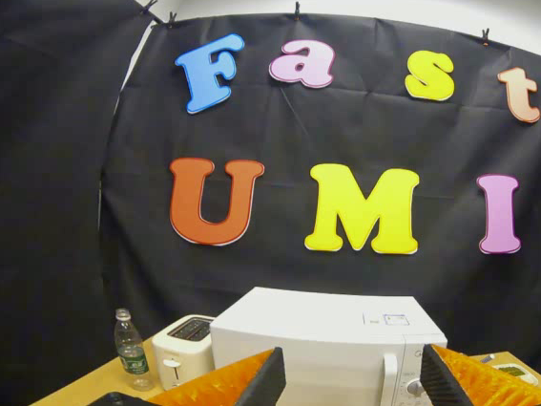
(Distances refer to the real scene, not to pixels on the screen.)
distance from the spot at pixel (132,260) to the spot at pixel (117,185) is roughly 11in
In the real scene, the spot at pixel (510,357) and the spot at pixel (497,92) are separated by 40in, point to point.
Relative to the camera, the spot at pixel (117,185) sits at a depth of 36in.
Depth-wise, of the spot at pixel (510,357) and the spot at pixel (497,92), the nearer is the spot at pixel (510,357).
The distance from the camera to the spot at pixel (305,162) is 36in.
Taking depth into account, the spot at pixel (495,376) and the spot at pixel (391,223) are 32in apart.
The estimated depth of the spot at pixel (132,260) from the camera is 36in.
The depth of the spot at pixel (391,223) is 33in.
